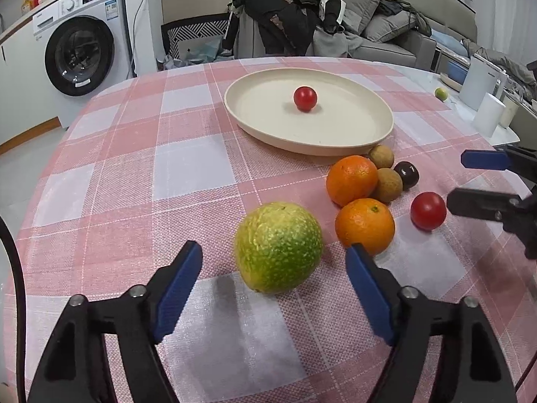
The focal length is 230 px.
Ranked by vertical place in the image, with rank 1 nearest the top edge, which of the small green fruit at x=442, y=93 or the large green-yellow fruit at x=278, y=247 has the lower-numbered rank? the small green fruit
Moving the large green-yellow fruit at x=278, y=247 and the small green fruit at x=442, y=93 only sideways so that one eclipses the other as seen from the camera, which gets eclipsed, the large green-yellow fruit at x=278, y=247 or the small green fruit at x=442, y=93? the small green fruit
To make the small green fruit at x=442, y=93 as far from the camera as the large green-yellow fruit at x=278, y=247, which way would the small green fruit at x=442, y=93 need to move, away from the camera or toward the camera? toward the camera
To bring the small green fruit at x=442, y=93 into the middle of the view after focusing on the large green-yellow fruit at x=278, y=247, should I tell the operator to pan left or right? right
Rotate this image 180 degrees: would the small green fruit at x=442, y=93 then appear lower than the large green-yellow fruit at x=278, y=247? yes
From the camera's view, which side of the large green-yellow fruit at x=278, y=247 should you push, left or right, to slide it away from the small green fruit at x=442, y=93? right
